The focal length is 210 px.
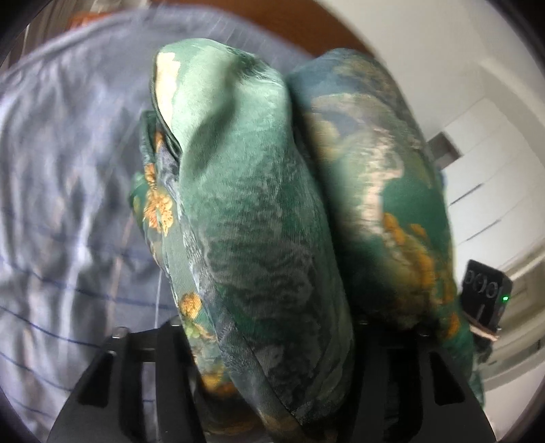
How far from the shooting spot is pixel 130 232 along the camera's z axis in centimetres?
20.5

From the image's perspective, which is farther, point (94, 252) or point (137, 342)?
point (94, 252)

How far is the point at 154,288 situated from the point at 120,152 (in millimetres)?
194

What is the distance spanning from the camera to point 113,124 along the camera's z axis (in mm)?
232

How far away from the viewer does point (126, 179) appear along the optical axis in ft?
0.73

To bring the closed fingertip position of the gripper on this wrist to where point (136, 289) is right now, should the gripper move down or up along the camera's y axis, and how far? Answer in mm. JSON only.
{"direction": "down", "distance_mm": 34}

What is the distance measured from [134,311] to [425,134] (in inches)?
118.58

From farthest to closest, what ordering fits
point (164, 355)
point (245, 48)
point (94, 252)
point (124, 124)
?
1. point (245, 48)
2. point (124, 124)
3. point (94, 252)
4. point (164, 355)

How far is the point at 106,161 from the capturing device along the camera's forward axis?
209 millimetres

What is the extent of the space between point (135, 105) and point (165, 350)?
394 millimetres

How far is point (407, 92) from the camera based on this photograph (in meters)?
1.48

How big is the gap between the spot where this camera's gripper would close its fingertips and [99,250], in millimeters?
191

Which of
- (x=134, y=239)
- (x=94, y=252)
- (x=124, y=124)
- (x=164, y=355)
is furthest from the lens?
(x=124, y=124)

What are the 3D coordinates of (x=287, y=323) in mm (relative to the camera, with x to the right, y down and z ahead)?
(5, 30, 59)

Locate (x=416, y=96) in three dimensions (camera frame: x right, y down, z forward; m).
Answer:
(1.544, -1.359, 1.499)

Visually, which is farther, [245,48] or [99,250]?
[245,48]

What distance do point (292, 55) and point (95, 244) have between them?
1.48m

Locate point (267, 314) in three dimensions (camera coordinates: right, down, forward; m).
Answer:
(-0.001, 0.026, 0.058)

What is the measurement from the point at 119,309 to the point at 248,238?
19.5cm

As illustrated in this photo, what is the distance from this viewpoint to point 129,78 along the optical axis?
286mm

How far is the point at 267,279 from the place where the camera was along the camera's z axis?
60 mm

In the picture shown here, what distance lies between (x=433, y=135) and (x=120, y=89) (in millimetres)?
3066

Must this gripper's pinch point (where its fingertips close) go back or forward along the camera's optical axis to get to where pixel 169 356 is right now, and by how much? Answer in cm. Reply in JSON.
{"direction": "back", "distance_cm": 7.5}

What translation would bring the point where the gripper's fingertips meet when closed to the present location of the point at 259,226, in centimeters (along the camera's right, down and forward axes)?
(-0.3, -3.4, -6.8)

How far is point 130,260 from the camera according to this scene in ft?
0.63

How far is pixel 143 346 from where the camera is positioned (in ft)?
0.20
